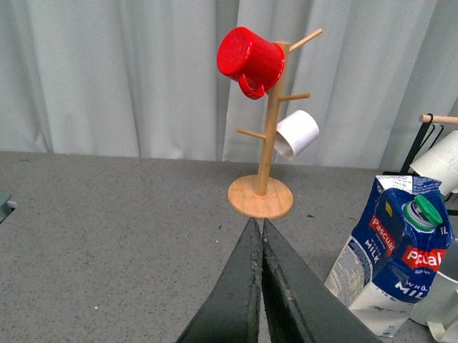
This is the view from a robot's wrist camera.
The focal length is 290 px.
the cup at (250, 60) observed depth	36.8 centimeters
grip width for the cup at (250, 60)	9.4 centimeters
